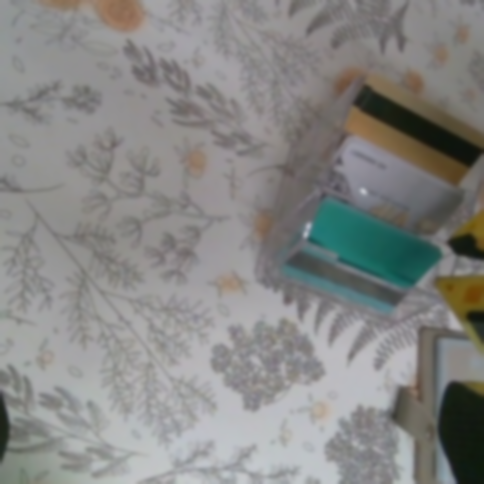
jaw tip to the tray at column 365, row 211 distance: 203 mm
